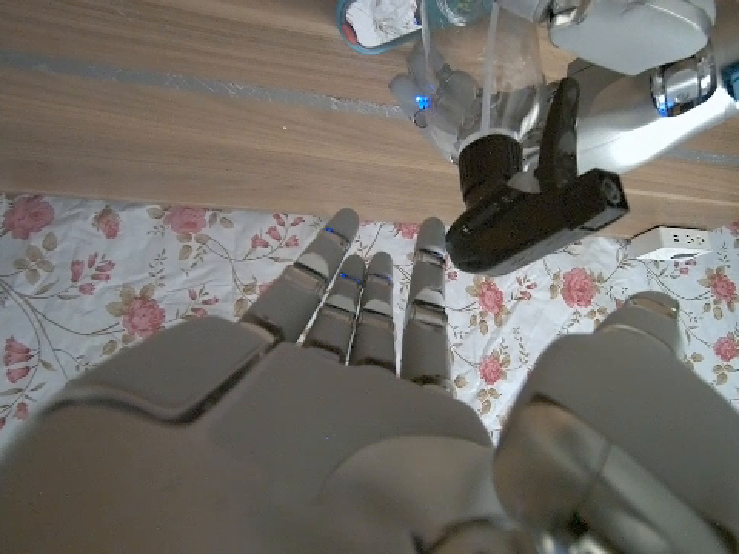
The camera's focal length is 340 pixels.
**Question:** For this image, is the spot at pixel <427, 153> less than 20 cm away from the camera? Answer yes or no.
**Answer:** no

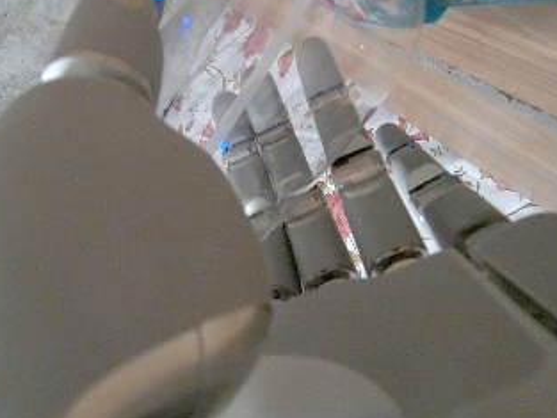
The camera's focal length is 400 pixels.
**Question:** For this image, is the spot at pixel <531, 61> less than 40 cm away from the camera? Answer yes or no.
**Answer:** yes

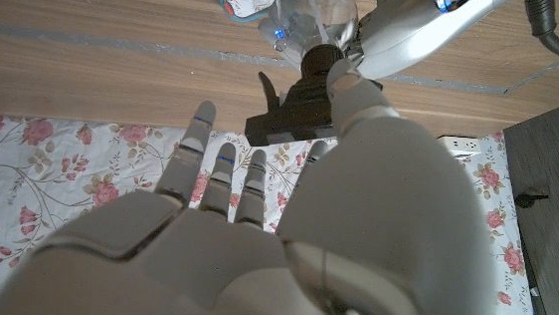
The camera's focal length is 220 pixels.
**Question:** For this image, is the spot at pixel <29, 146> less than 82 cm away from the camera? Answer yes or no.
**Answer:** yes

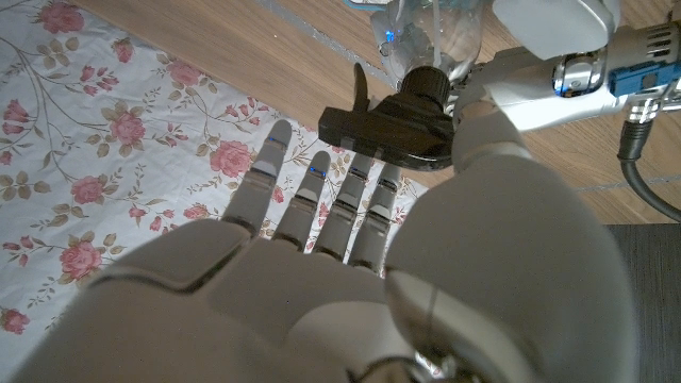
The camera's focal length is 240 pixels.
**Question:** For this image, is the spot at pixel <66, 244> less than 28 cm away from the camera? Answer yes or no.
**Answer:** no

